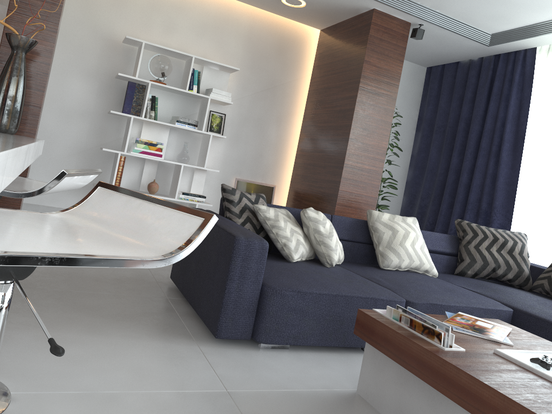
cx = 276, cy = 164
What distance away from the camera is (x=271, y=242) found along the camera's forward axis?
2997 mm

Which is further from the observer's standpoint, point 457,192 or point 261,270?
point 457,192

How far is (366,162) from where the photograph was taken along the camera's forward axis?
181 inches

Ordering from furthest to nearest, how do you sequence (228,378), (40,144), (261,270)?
(261,270), (228,378), (40,144)

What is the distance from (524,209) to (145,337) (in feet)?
13.0

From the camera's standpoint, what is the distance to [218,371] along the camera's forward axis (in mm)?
1876

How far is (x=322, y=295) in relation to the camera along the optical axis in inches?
89.6

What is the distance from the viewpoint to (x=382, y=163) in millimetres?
4681

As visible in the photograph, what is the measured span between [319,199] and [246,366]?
291cm

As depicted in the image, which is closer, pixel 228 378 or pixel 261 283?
pixel 228 378

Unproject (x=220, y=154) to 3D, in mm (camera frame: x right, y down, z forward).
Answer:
(-610, -110, 5209)

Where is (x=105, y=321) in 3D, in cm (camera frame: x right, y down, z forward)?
(-78, 71, 217)

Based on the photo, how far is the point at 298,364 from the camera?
211 centimetres

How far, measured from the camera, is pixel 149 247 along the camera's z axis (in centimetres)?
80

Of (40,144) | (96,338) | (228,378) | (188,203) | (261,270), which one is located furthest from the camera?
(188,203)

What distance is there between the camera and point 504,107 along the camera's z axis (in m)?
4.98

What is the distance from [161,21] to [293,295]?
141 inches

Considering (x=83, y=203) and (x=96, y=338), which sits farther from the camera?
(x=96, y=338)

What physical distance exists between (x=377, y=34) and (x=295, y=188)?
185 cm

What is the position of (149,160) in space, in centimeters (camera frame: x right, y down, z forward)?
(-129, -4, 487)

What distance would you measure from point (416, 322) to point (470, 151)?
3917mm

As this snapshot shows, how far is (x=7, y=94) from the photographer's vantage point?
211 inches

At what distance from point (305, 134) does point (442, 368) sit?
156 inches
